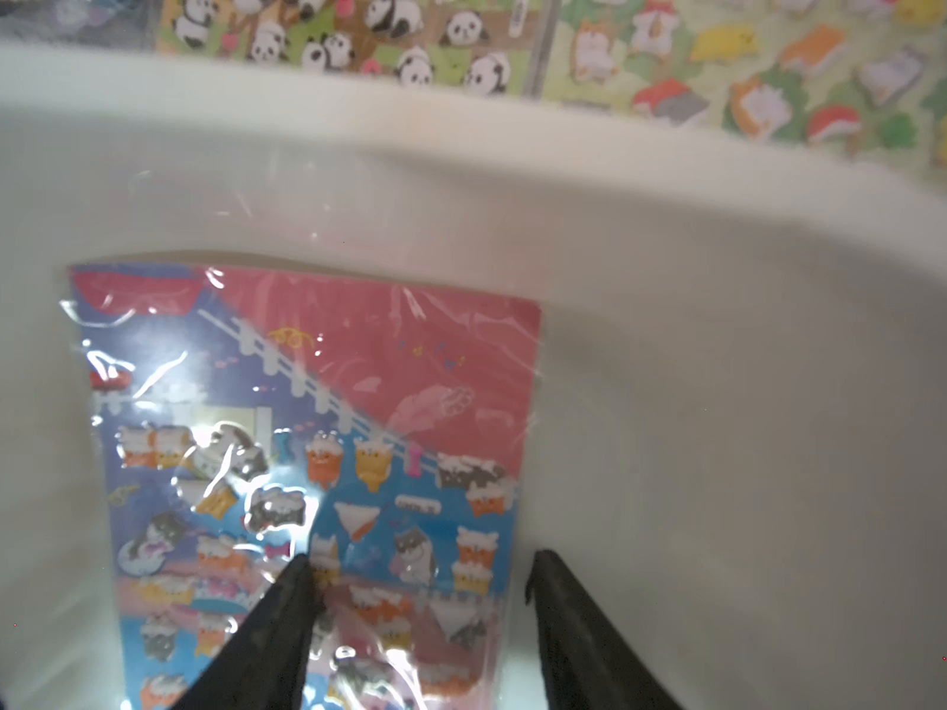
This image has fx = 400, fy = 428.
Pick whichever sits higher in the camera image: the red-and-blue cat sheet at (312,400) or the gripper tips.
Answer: The red-and-blue cat sheet at (312,400)
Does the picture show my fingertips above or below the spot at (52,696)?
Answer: Above
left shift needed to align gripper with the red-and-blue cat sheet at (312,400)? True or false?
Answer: True
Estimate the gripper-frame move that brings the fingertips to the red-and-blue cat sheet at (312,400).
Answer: 2.8 cm to the left; 3.5 cm up; 1.7 cm forward
